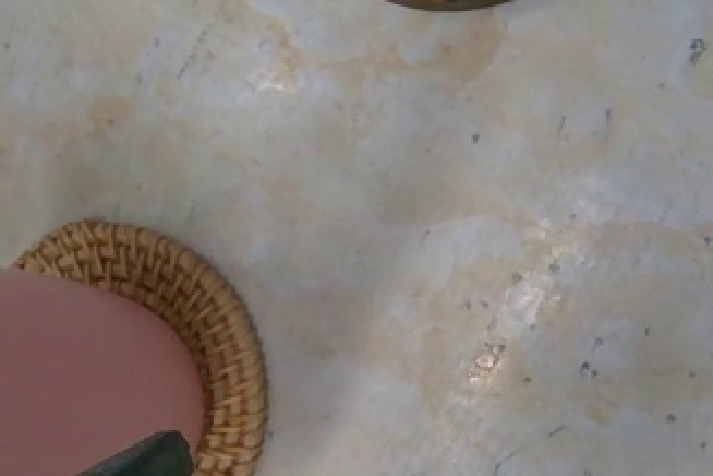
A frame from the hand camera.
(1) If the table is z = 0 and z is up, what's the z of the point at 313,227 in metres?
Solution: 0.000 metres
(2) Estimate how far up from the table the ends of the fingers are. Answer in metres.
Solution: 0.098 metres
